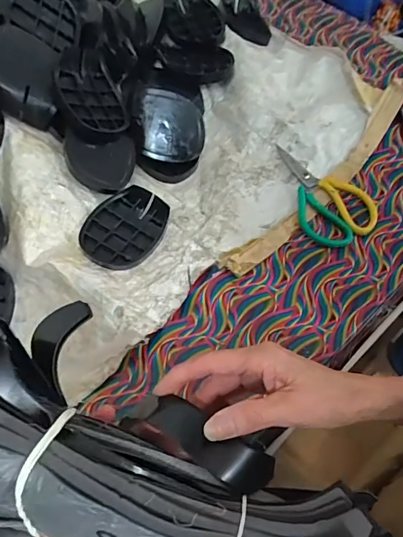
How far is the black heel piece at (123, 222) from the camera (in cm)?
54.4
